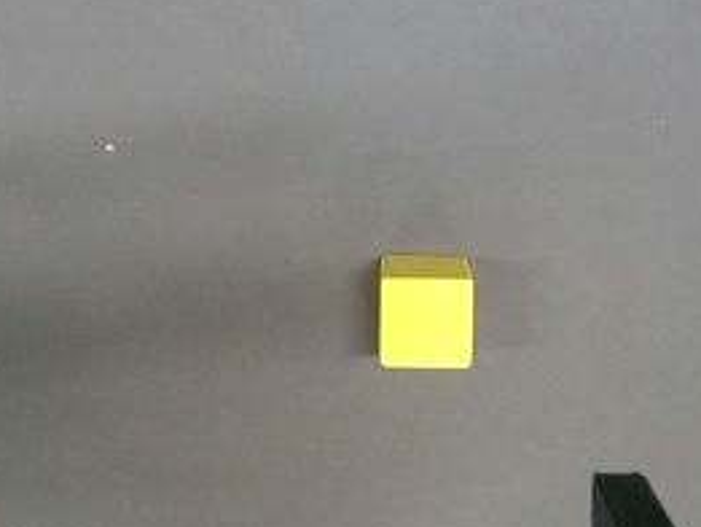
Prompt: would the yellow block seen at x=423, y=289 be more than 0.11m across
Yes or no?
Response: No.

